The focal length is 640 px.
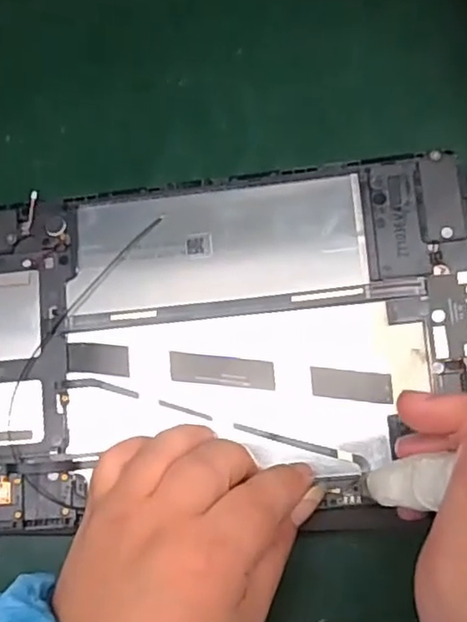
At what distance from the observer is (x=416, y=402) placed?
0.213 m

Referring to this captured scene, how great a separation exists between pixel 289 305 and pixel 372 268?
39mm

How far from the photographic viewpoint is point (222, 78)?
0.337 meters

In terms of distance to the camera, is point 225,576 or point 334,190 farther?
point 334,190

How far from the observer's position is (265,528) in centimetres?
22.6

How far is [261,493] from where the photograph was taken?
0.232 m

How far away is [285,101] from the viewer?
33.1cm

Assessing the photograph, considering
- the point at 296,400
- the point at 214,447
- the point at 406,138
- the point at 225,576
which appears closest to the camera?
the point at 225,576

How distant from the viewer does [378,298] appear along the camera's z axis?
0.276 m

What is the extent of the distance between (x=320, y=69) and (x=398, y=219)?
0.100m

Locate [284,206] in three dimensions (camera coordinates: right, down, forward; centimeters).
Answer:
(2.3, -4.7, 29.2)

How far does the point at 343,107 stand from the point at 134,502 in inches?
8.53

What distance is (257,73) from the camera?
1.100ft

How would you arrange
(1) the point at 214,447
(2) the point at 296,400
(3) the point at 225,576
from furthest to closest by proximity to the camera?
(2) the point at 296,400 → (1) the point at 214,447 → (3) the point at 225,576

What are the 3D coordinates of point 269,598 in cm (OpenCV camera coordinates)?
(1.4, 10.8, 23.3)

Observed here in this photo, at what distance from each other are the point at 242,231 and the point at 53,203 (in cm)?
9.1

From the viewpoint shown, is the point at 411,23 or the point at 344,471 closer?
the point at 344,471

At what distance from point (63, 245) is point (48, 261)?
1.0cm

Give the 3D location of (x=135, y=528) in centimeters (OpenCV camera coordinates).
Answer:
(-3.5, 7.7, 22.0)

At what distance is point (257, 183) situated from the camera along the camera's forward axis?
0.965 feet

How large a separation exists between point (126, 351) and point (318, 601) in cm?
14.2

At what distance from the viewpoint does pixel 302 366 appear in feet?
0.898
